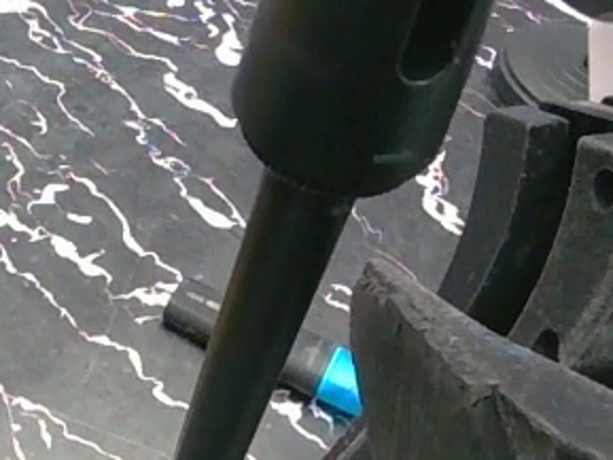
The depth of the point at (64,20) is 52 cm.
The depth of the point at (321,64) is 11 cm.
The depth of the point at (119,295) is 40 cm.
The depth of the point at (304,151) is 11 cm.
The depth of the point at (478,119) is 56 cm.
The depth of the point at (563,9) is 67 cm.
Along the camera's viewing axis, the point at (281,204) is 12 cm out.
